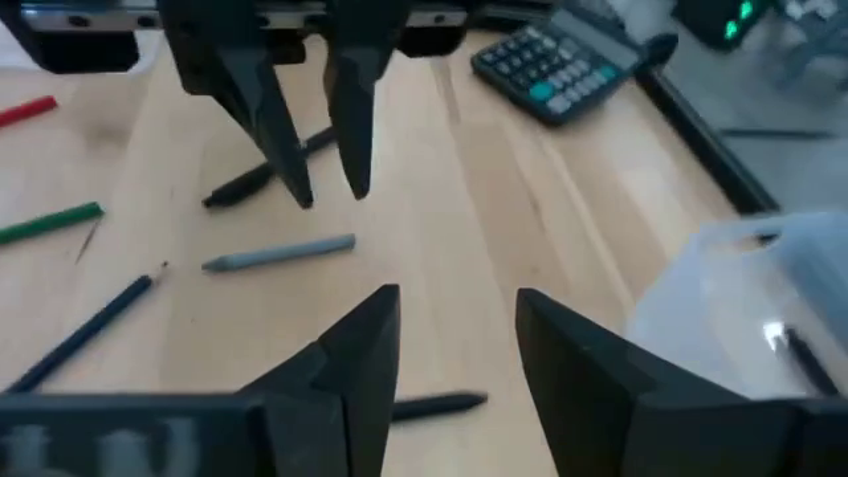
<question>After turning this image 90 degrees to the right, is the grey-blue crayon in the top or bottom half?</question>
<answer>top</answer>
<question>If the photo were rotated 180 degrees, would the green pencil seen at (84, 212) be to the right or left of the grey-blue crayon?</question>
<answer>right</answer>
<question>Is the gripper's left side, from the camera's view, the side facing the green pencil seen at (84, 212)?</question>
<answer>yes</answer>
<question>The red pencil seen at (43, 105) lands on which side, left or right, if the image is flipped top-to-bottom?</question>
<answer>left</answer>
